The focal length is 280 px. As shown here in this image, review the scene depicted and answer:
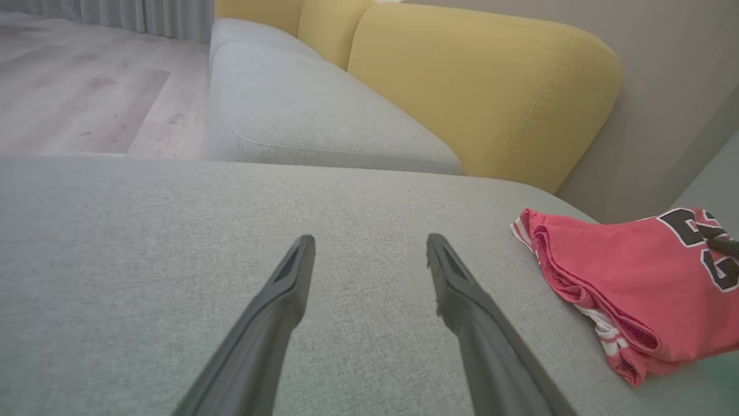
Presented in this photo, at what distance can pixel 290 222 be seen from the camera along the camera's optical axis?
0.24 meters

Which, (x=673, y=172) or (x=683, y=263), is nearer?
(x=683, y=263)

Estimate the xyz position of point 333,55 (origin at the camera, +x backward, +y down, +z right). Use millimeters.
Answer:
(-1537, -903, -196)

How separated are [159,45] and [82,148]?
2.02 meters

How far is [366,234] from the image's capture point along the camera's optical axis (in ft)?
0.81

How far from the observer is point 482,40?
0.71m

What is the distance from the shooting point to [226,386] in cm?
5.2

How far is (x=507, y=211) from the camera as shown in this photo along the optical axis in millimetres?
387

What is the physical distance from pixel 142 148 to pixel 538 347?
1.25 meters

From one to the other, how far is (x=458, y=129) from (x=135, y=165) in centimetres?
71.6

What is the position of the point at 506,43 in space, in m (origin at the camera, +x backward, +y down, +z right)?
(-0.658, -0.420, 0.325)

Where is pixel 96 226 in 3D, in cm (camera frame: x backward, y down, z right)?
(-18.1, 0.5, -18.3)

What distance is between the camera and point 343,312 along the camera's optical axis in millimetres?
177

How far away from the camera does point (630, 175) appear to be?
669mm

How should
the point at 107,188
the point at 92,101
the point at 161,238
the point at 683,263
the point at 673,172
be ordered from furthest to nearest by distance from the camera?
the point at 92,101
the point at 673,172
the point at 683,263
the point at 107,188
the point at 161,238

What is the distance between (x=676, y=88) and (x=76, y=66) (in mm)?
2485

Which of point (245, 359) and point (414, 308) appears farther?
point (414, 308)

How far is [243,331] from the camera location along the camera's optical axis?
0.209ft

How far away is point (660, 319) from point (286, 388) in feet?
1.00

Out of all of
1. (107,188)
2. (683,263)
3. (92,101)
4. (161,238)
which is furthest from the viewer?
(92,101)

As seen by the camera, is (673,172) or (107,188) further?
(673,172)

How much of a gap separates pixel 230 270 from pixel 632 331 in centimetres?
30.2

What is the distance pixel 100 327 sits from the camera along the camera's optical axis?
13.2cm
